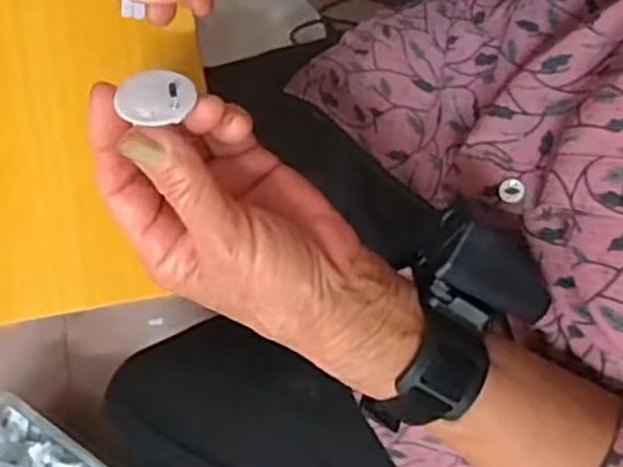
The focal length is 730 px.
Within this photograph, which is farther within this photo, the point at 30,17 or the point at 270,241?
the point at 30,17

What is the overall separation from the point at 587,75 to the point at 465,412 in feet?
0.589

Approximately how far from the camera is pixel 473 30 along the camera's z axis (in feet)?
1.471

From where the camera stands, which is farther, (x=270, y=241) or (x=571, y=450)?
(x=571, y=450)

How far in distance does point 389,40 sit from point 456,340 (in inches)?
9.41

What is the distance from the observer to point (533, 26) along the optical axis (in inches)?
16.25

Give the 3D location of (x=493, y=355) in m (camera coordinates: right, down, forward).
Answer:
(0.084, 0.056, 0.348)

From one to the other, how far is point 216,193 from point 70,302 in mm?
112

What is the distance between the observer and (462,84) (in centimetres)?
44.5

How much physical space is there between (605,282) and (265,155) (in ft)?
0.527

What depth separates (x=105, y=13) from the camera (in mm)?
373

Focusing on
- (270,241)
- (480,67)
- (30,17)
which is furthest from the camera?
(480,67)

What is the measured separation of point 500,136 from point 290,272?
0.155 meters

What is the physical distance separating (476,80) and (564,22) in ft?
0.194

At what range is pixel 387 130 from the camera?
0.472 m

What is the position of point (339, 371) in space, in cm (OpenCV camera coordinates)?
(1.2, 6.1, 33.0)

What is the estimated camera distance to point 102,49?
14.68 inches

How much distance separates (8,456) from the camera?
69.2 cm

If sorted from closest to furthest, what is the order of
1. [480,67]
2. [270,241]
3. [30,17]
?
[270,241]
[30,17]
[480,67]

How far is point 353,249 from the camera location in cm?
32.6

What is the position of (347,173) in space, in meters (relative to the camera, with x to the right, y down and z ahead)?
(0.024, -0.040, 0.488)

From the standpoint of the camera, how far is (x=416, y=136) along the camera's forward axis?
1.537ft
